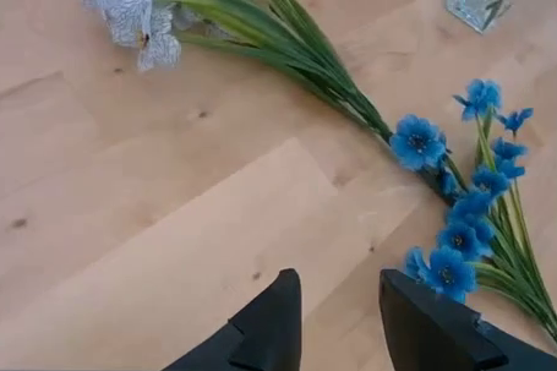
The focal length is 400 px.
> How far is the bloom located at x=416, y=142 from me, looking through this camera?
~28.3 cm.
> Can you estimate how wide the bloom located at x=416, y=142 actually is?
~3.7 cm.
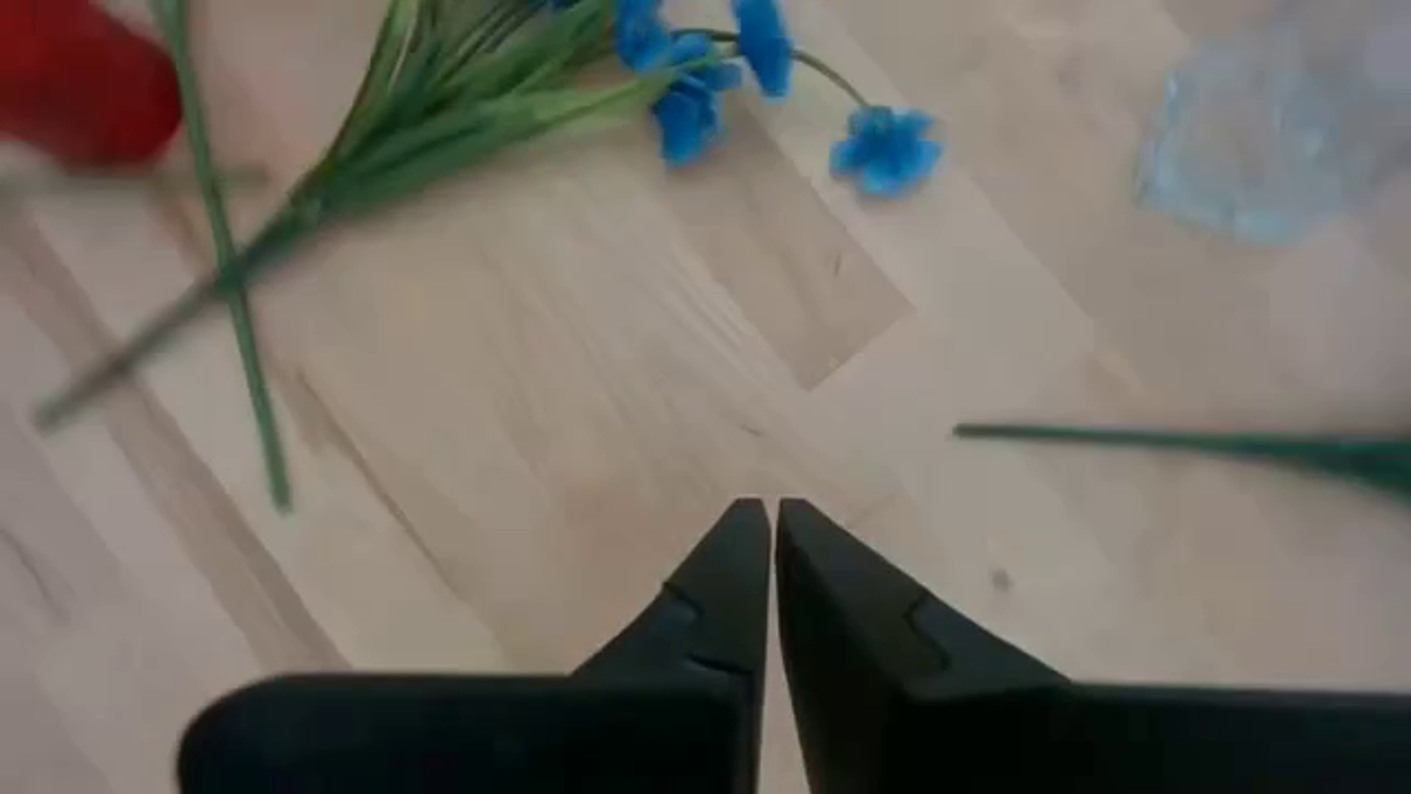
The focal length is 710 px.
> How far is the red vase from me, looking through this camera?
~23.8 cm.
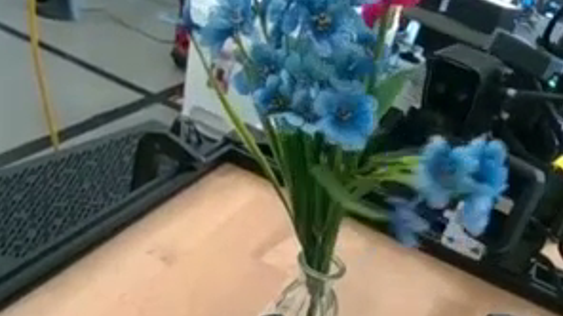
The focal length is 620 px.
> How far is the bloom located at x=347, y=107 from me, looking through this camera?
~33.5 cm.
